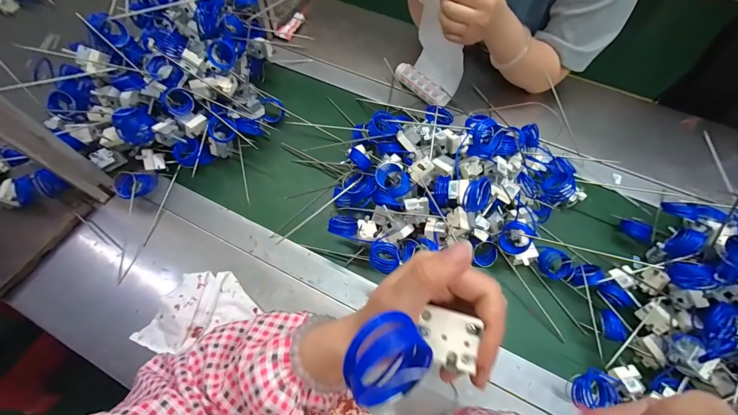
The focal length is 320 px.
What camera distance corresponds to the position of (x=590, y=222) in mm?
534

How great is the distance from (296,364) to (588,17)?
25.58 inches

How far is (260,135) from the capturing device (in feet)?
1.94

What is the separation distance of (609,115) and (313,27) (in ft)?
2.23

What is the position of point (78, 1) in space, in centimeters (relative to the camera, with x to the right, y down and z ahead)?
(-72.6, -51.5, 78.9)

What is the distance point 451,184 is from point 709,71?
27.65 inches

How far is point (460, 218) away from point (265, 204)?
13.77 inches

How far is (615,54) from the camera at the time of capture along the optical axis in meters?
1.53

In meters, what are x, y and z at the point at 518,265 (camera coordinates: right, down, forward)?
(0.237, 0.091, 0.499)

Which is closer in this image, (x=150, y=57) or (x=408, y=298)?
(x=408, y=298)

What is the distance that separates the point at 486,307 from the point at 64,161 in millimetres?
593

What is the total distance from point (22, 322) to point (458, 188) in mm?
1067

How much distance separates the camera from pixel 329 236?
1.894 ft

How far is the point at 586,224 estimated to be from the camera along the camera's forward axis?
1.757 feet

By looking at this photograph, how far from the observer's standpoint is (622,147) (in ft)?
2.08

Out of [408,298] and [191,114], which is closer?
[408,298]

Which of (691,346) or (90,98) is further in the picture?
(90,98)

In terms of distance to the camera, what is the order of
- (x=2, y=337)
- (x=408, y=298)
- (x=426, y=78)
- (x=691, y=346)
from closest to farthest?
(x=408, y=298), (x=691, y=346), (x=426, y=78), (x=2, y=337)

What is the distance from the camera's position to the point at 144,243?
1.627 feet

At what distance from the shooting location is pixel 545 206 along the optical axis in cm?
54.2

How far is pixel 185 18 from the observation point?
581mm

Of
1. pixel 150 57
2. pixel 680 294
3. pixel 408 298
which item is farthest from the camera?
pixel 150 57

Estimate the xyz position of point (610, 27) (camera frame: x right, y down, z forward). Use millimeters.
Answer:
(401, -299, 525)
